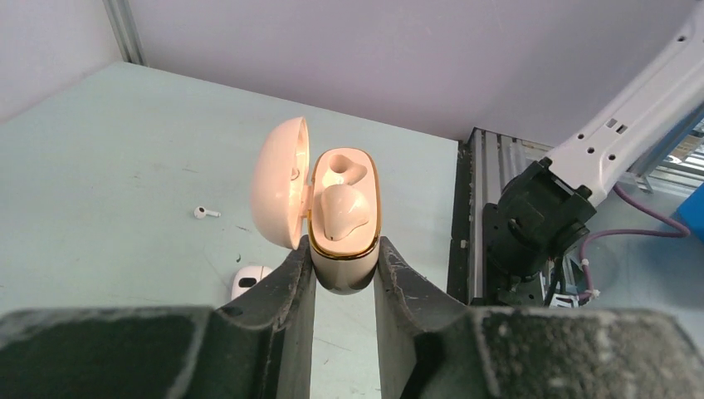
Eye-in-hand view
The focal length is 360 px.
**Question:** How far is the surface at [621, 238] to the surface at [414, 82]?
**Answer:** 41.9 cm.

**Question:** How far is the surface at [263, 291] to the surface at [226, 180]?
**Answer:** 46.3 cm.

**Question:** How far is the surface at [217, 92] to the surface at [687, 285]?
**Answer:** 80.7 cm.

